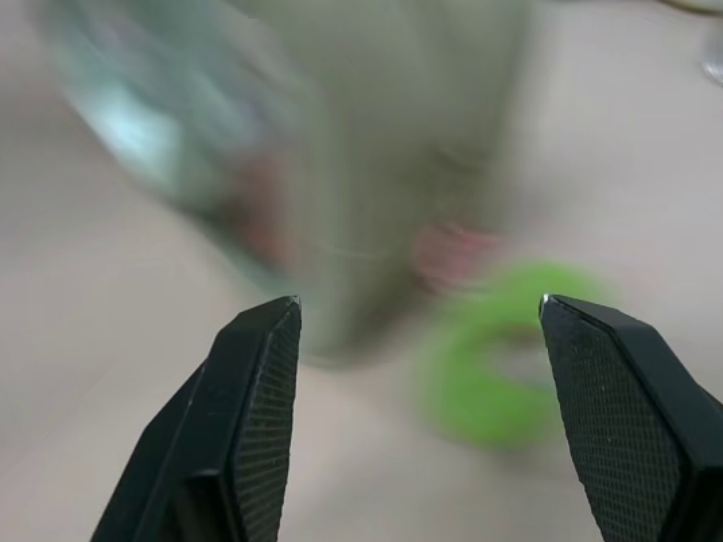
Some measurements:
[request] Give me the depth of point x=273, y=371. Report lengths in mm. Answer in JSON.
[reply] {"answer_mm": 78}
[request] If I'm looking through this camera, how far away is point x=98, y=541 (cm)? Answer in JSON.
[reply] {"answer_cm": 5.6}
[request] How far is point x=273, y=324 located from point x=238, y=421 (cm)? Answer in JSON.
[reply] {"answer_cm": 2.0}
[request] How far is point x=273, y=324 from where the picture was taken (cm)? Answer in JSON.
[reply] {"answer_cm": 8.2}
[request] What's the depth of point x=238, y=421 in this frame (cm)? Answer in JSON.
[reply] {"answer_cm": 6.5}
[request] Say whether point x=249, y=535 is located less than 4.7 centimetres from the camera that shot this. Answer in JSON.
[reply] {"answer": false}
